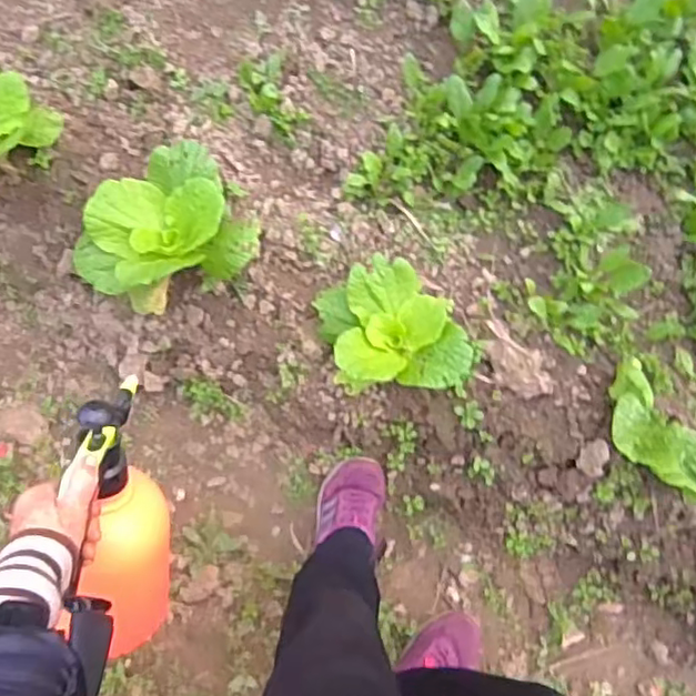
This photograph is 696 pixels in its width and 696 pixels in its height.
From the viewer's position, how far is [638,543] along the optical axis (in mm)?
983

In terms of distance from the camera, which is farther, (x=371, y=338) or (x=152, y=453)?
(x=152, y=453)

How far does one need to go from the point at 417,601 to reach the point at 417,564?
0.055 m

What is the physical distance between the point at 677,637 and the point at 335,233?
822 millimetres

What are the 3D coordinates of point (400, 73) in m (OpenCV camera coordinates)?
(0.076, -0.400, 0.977)

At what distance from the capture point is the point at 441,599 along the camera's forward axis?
3.427 ft

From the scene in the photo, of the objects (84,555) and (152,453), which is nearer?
(84,555)

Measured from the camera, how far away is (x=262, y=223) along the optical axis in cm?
93.6

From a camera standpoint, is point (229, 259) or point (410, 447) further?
point (410, 447)

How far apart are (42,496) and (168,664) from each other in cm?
54.8

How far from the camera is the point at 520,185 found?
958 mm

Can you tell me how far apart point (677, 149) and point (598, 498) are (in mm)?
524

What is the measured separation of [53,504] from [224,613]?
1.806 feet

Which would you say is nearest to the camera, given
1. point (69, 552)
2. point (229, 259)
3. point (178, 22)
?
point (69, 552)

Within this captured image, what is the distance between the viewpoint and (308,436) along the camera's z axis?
1.026 metres

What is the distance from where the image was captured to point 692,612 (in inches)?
40.87

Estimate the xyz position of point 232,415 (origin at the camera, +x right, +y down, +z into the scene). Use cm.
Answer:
(-17.9, 10.5, 104.7)

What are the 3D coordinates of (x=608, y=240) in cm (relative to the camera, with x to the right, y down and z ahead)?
(38.0, -15.7, 97.7)

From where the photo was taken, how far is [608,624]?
1.067 m

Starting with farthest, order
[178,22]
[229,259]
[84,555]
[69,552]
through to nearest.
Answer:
[178,22], [229,259], [84,555], [69,552]

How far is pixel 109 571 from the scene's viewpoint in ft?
2.068

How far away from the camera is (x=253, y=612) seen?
100.4cm

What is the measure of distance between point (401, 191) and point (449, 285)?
0.151 meters
